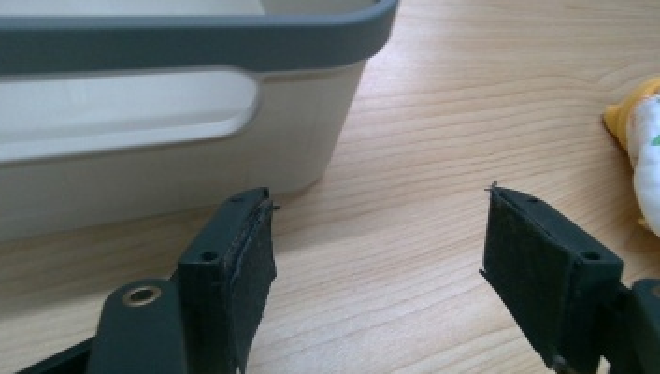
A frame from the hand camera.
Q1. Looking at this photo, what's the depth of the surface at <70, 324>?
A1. Approximately 0.137 meters

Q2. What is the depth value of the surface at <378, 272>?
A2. Approximately 0.170 meters

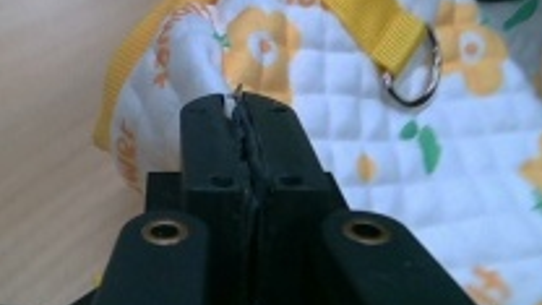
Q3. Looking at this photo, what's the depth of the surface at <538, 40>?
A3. Approximately 0.194 meters

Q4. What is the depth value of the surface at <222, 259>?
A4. Approximately 0.080 meters

